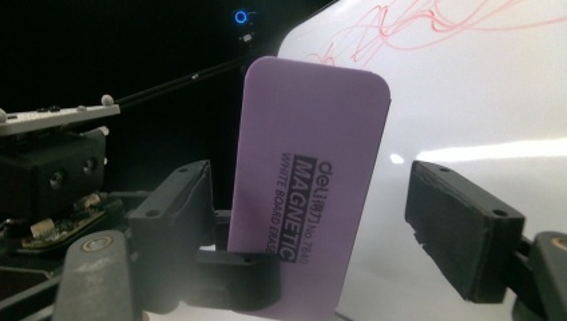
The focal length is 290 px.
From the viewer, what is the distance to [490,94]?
0.168 metres

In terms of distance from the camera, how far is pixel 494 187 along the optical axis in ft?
0.510

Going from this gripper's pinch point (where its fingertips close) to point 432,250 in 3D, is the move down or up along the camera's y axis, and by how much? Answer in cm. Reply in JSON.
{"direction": "down", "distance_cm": 2.3}

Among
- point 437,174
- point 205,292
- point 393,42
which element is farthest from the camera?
point 393,42

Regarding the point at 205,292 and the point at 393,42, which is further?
the point at 393,42

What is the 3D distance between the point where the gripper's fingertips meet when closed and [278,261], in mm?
35

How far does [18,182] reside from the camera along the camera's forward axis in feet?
0.419

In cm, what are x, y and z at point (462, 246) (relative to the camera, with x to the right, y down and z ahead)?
(4.9, 2.4, 7.9)

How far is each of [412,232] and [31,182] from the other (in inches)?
8.16

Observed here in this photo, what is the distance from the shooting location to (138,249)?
0.224ft

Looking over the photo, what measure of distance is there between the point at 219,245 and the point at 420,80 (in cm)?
17.5

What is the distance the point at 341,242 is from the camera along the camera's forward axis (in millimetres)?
113

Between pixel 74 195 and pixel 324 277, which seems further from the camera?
pixel 74 195

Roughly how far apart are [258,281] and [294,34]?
32.0 cm

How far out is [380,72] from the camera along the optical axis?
0.783 feet

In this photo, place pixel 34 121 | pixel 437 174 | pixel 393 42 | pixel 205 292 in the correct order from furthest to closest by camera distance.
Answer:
pixel 393 42
pixel 34 121
pixel 205 292
pixel 437 174

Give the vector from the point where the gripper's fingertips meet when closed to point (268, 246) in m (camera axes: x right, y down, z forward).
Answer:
(-0.015, 0.028, 0.003)

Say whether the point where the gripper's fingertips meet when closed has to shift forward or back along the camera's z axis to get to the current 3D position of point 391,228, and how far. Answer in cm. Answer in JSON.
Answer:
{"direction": "forward", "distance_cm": 8.6}

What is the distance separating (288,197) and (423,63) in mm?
164

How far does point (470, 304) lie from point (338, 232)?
0.327ft

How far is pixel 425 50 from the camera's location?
0.686 ft

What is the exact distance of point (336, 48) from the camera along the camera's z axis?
29.0 cm

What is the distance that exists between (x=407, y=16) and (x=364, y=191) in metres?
0.188

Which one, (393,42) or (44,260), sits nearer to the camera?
(44,260)

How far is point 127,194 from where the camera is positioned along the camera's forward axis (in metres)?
0.180

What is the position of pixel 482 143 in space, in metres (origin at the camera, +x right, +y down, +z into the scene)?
(0.114, -0.009, 0.166)

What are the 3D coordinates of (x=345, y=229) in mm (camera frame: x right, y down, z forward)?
(24, 27, 111)
